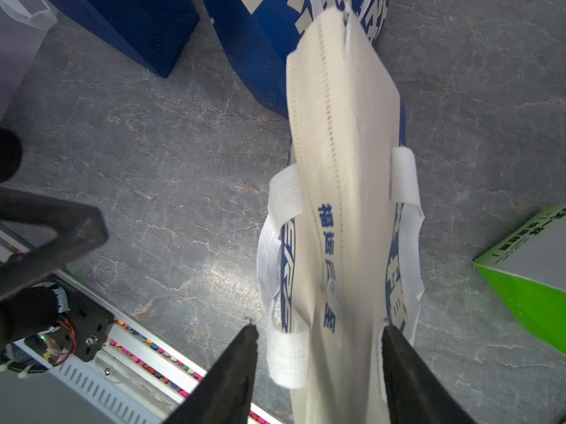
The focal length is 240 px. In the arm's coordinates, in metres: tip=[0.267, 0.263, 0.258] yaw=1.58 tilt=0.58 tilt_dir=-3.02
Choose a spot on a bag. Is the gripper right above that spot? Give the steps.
Bag: pixel (260, 28)
Going straight down, the gripper lands at: (332, 264)
Error right in the image ≈ -0.048 m
Error up in the image ≈ 0.182 m
Image right, in the arm's axes = (cos(yaw), sin(yaw)) = (cos(1.58), sin(1.58)) = (-0.009, 1.000)
Image up, in the arm's axes = (-sin(yaw), cos(yaw)) = (-1.000, -0.009)
Move = error right · image right + error up · image up = -0.048 · (-0.009, 1.000) + 0.182 · (-1.000, -0.009) = (-0.182, -0.050) m
New position = tip + move = (0.267, 0.263) + (-0.182, -0.050) = (0.085, 0.213) m
Length of the move = √((-0.182)² + (-0.050)²) = 0.189 m
Lined up (within 0.02 m)? 0.189 ≥ 0.02, so no
